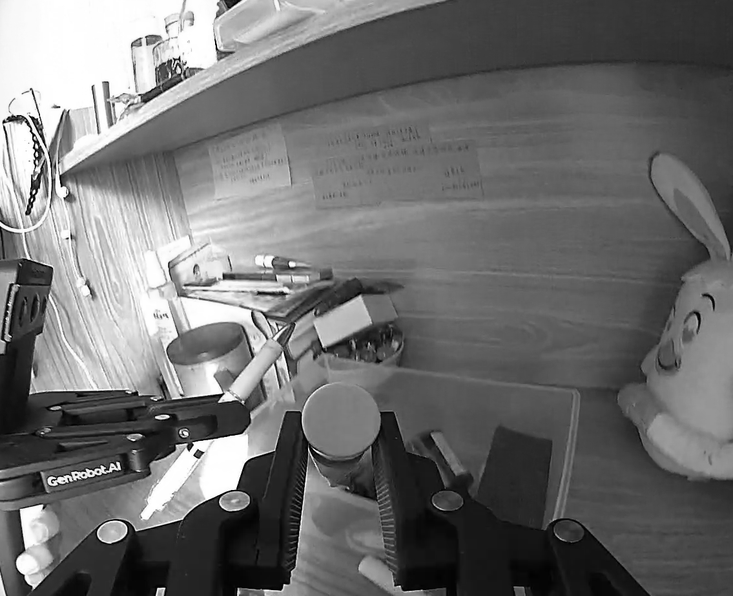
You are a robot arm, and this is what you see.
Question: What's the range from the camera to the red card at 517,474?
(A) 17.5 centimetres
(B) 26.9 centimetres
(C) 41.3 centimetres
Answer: B

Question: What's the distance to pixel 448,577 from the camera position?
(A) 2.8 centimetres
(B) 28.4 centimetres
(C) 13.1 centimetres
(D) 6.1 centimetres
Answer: D

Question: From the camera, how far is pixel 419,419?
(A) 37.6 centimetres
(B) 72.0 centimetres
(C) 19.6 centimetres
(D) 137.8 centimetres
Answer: A

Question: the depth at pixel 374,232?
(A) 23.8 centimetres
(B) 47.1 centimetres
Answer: B

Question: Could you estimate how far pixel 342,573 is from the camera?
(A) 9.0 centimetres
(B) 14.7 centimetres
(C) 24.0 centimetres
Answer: C

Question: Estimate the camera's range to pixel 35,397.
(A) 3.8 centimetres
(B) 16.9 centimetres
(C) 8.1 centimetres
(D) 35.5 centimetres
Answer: B

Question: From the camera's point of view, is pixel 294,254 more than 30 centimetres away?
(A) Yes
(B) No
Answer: A

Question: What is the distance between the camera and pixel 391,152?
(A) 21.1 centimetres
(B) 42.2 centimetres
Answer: B

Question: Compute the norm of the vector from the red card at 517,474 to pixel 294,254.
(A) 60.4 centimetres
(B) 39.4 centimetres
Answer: B

